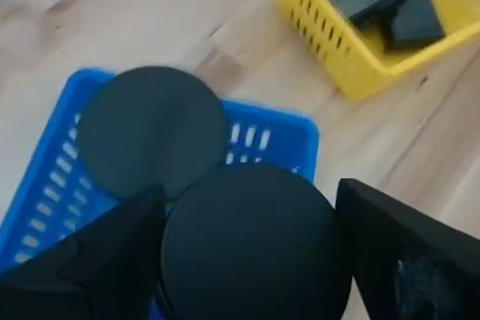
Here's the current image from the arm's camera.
the move, not forward, that aims the claw at the black round disc located at (246,251) (m)? Format: JSON Positive means right and up. -> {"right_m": -0.004, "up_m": -0.001}
